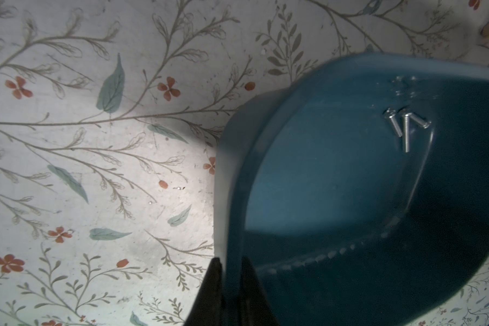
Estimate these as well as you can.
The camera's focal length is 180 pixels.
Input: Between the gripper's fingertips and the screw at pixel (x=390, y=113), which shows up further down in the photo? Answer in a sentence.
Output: The gripper's fingertips are further down in the photo.
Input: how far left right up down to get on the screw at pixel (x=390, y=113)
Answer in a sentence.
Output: Depth aside, aligning with the screw at pixel (x=390, y=113) needs a move of 13.7 centimeters right and 5.3 centimeters up.
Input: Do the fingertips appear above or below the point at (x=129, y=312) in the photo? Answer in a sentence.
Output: The fingertips appear above the point at (x=129, y=312) in the photo.
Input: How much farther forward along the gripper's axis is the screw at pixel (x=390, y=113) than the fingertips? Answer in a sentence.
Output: In the pointing direction, the distance still to close between the jaws and the screw at pixel (x=390, y=113) is 9.2 centimeters.
